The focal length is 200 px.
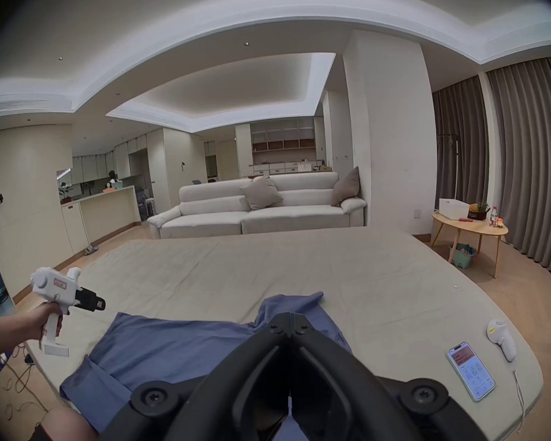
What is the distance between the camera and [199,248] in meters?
1.031

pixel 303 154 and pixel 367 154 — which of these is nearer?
pixel 367 154

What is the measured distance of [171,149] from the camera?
15.987ft

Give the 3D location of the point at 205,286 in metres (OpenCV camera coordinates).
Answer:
(-0.250, 0.230, 0.643)

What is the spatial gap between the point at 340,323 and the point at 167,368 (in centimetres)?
42.4

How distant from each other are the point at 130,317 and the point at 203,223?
1800mm

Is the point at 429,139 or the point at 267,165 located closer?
the point at 429,139

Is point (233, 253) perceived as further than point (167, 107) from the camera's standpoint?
No

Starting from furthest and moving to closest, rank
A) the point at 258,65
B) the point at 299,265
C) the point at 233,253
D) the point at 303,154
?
the point at 303,154 > the point at 258,65 > the point at 233,253 > the point at 299,265

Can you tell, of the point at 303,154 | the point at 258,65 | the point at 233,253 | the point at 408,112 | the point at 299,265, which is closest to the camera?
the point at 299,265

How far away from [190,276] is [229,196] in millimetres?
2050

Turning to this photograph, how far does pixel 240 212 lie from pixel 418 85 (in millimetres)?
2591

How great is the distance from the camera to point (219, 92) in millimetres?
3565

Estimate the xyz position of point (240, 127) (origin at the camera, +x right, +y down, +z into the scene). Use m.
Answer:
(-1.124, -2.897, 5.642)

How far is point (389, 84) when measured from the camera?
4.601 ft

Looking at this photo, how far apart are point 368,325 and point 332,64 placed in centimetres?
314.5

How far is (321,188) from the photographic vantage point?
2.476 m

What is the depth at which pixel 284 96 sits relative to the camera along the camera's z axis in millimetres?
4229

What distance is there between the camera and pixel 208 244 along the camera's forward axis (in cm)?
106.5

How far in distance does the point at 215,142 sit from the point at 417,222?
6.867 m

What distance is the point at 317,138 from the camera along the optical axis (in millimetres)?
5417

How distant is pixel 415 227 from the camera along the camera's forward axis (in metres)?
1.762

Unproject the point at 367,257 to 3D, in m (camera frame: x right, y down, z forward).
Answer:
(0.370, 0.147, 0.722)
